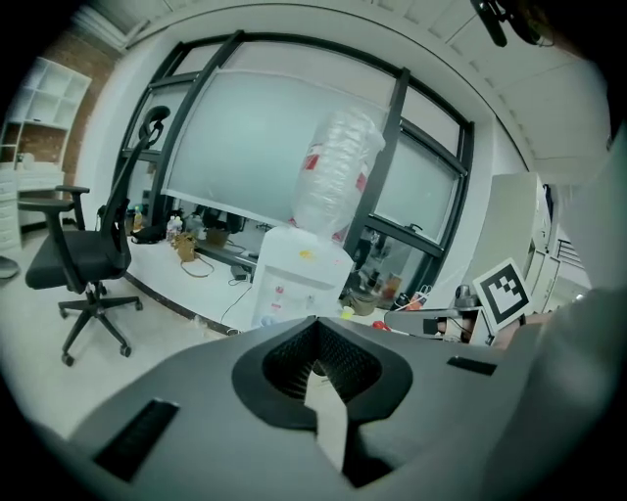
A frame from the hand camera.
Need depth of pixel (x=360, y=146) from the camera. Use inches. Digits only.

16.5

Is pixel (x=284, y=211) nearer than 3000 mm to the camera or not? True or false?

true

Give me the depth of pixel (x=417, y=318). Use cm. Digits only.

16.5

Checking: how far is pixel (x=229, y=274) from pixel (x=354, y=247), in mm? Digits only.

909

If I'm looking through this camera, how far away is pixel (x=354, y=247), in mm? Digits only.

1057

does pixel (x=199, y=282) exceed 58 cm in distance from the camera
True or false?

true

